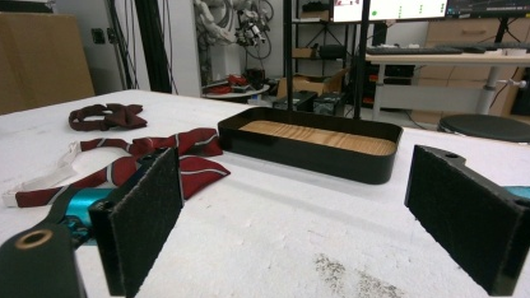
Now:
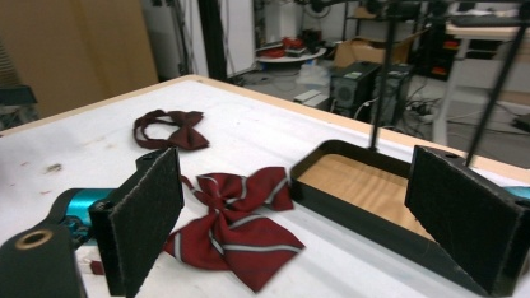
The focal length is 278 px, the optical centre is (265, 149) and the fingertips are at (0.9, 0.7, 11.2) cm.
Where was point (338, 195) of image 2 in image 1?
[263, 133]
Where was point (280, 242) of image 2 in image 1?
[207, 167]
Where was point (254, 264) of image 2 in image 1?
[183, 182]
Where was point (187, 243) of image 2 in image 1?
[118, 172]
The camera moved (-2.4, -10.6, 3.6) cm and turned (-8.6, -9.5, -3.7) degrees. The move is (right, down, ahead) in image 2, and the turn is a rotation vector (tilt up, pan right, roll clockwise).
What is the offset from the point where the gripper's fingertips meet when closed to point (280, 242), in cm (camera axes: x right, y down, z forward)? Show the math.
In image 1: (207, 167)
Lens distortion: small
Corrected for the turn = (207, 167) rotated by (8.6, 9.5, 3.7) degrees = (254, 123)
Parallax in y = 123 - 242 = -119 px
Pixels from centre = 123 - 149 = -26 px
Depth = (focal length × move down - pixels from centre × move ahead) / parallax = (278 × (-10.6) - (-26) × 3.6) / (-119) = (-2946.8 - (-93.6)) / (-119) = -2853.2 / (-119) = 24.0 cm
Right of the camera = (x - centre x) × depth / focal length = (280 - 265) × 24.0 / 278 = 1.3 cm
Down from the camera = (y - centre y) × depth / focal length = (242 - 149) × 24.0 / 278 = 8.0 cm
From the fingertips = (right, down, depth) - fingertips = (1.3, 8.0, 24.0) - (0.9, 0.7, 11.2) = (0.4, 7.3, 12.8) cm
Would closing now pinch that exact spot? no
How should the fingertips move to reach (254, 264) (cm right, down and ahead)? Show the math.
In image 1: (183, 182)
Lens distortion: small
Corrected for the turn = (183, 182) rotated by (8.6, 9.5, 3.7) degrees = (231, 136)
Parallax in y = 136 - 264 = -128 px
Pixels from centre = 136 - 149 = -13 px
Depth = (focal length × move down - pixels from centre × move ahead) / parallax = (278 × (-10.6) - (-13) × 3.6) / (-128) = (-2946.8 - (-46.8)) / (-128) = -2900 / (-128) = 22.7 cm
Right of the camera = (x - centre x) × depth / focal length = (254 - 265) × 22.7 / 278 = -0.9 cm
Down from the camera = (y - centre y) × depth / focal length = (264 - 149) × 22.7 / 278 = 9.4 cm
From the fingertips = (right, down, depth) - fingertips = (-0.9, 9.4, 22.7) - (0.9, 0.7, 11.2) = (-1.8, 8.7, 11.5) cm
Would closing now pinch that exact spot? no
